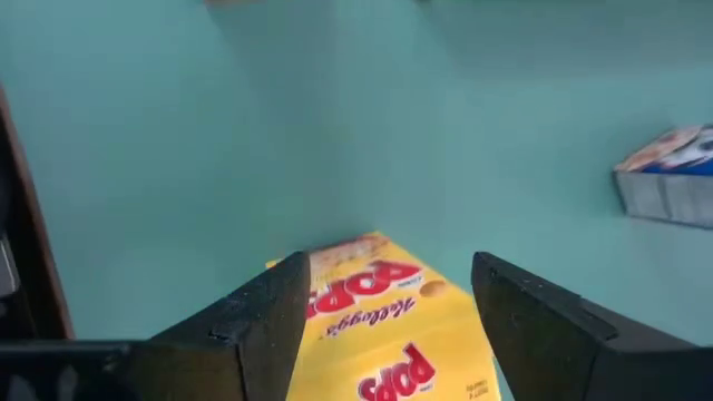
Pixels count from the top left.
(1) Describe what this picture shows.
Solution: Two dark gripper fingers are on either side of a yellow Kellogg's Pops box on a pale blue-green surface, with another small box off to the right.
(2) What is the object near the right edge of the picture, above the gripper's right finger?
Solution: It is a small box with grey sides and a partly blue printed face.
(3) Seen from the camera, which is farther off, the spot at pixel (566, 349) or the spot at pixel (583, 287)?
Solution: the spot at pixel (583, 287)
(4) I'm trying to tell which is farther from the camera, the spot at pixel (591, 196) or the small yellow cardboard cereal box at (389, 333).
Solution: That's the spot at pixel (591, 196).
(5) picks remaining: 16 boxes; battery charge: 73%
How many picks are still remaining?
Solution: There are 16 boxes left to pick.
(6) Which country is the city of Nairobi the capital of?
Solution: Nairobi is the capital of Kenya.
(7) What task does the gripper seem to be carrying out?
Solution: Picking up a cereal box
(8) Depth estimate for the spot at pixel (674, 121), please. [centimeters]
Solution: Close to 28.3 centimeters.
